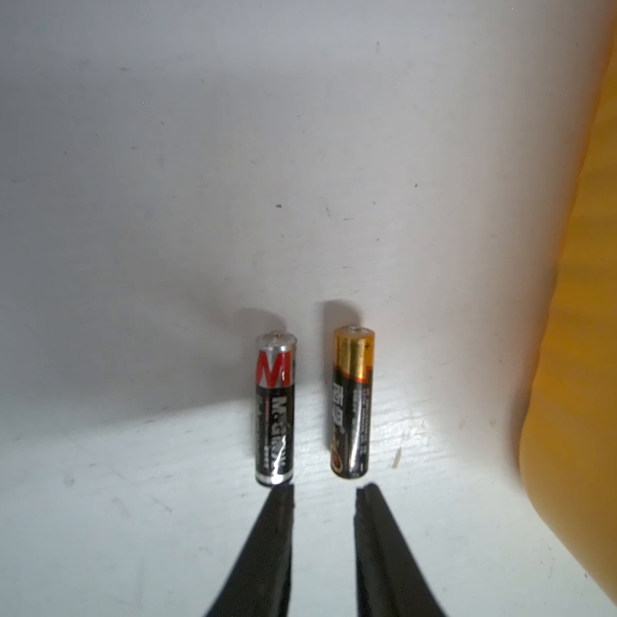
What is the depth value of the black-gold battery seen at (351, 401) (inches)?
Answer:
About 4.6 in.
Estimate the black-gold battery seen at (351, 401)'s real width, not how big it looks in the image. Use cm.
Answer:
About 1.3 cm.
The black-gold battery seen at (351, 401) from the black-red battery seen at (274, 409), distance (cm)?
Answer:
About 2.6 cm.
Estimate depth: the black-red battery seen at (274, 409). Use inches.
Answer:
About 4.4 in.
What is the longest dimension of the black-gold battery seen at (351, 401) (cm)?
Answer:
About 5.0 cm.
